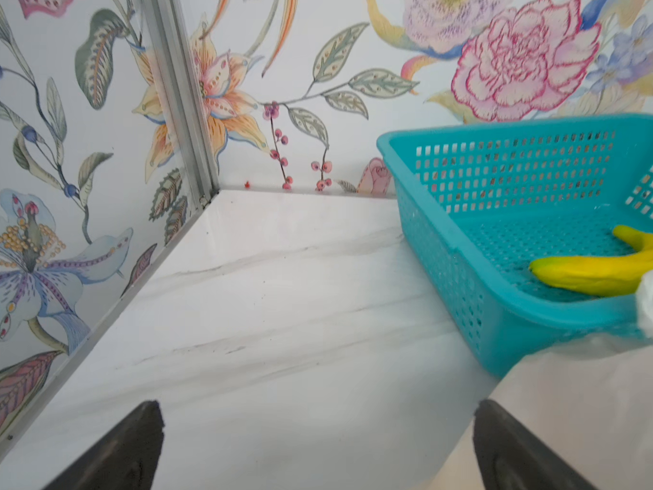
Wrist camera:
Between saying the basket at pixel (509, 194) is on the photo's right and saying it is on the photo's left, which is accurate, the second or the first? the first
Suppose a fan blew on the banana at pixel (596, 276) from the side that faces the centre of the picture. Which way would it get pushed, right or left? right
